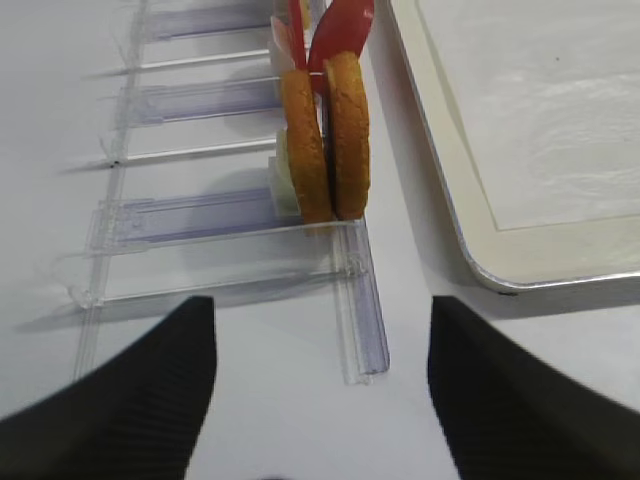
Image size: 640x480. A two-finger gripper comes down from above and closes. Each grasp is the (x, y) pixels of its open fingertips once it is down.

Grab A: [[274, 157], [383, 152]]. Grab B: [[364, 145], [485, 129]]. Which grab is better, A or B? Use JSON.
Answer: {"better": "A", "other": "finger_hits_object"}

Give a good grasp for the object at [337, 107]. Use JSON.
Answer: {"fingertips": [[268, 141], [385, 125]]}

